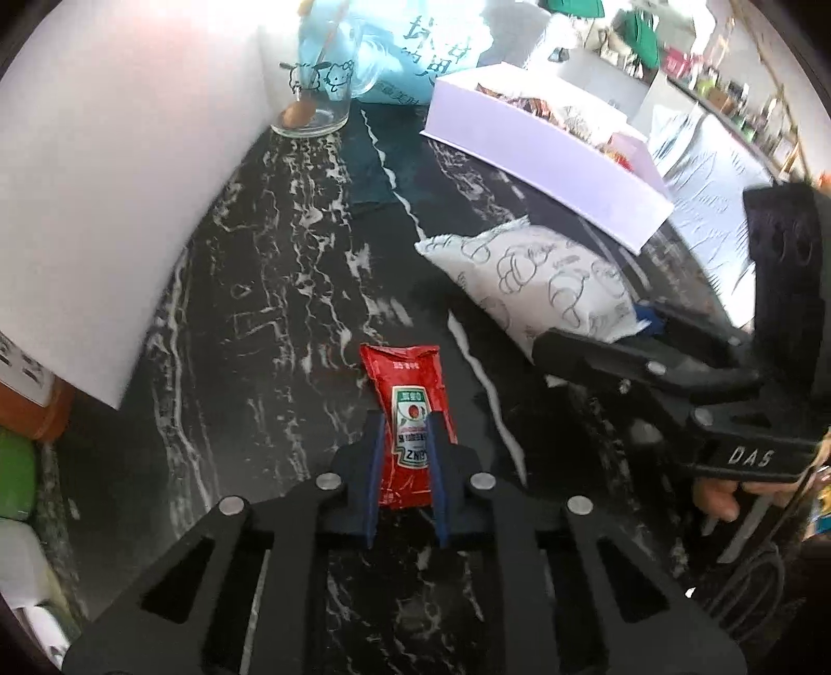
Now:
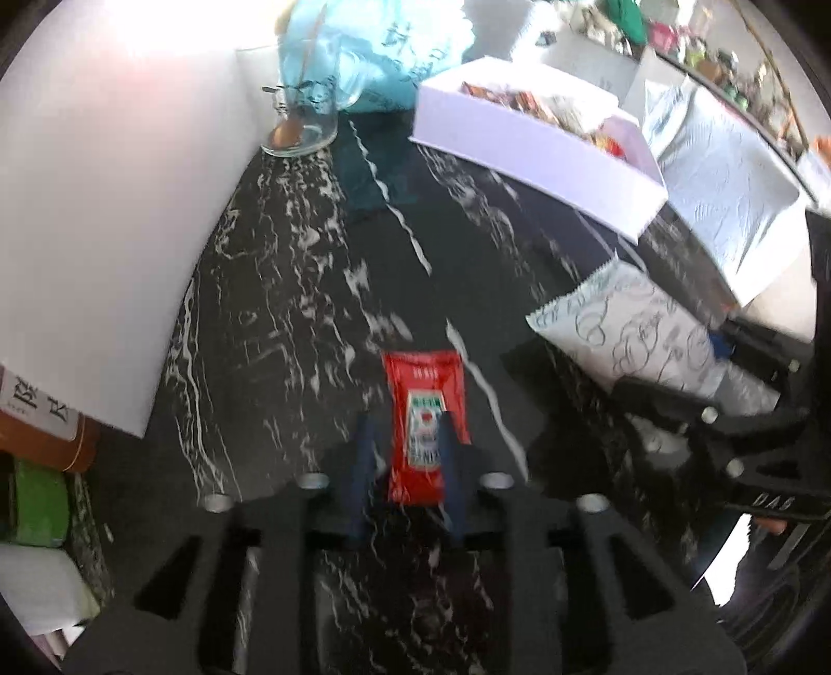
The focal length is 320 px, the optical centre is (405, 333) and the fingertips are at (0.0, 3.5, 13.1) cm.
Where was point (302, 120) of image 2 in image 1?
[314, 102]
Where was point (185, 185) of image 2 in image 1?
[190, 151]
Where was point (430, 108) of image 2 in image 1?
[445, 102]
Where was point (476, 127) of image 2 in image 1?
[489, 125]
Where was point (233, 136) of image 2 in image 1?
[243, 111]
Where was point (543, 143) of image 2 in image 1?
[554, 147]
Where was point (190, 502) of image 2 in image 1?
[162, 482]
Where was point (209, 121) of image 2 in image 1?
[222, 92]
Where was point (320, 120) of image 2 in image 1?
[333, 105]
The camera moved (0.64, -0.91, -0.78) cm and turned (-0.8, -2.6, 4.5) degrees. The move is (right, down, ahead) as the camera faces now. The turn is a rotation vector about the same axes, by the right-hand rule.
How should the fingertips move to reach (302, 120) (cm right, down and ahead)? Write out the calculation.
Same point in image 1: (314, 102)
Lens distortion: too large to triangulate
Depth ~ 20.2 cm
Right of the camera ~ -8.2 cm
Down from the camera ~ -16.9 cm
Offset = (right, down, depth) - fingertips = (-8.2, -16.9, 20.2) - (0.0, 3.5, 13.1) = (-8.2, -20.4, 7.1) cm
Between the fingers? no
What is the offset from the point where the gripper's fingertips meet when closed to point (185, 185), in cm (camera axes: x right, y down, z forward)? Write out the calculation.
Same point in image 1: (190, 151)
Lens distortion: too large to triangulate
Depth ~ 15.1 cm
Right of the camera ~ -14.0 cm
Down from the camera ~ -9.4 cm
Offset = (right, down, depth) - fingertips = (-14.0, -9.4, 15.1) - (0.0, 3.5, 13.1) = (-14.0, -12.9, 2.0) cm
Between the fingers? no
